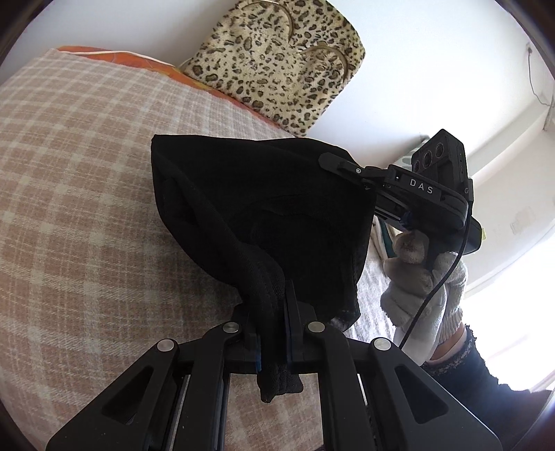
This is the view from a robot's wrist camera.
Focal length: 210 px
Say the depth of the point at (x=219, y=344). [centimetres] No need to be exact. 7 centimetres
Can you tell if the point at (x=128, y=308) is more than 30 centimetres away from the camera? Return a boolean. false
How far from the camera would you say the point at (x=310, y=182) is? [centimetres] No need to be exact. 15 centimetres
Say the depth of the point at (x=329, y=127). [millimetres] 636 millimetres
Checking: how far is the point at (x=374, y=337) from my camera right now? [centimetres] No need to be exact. 30 centimetres
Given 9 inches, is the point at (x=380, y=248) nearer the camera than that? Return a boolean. false
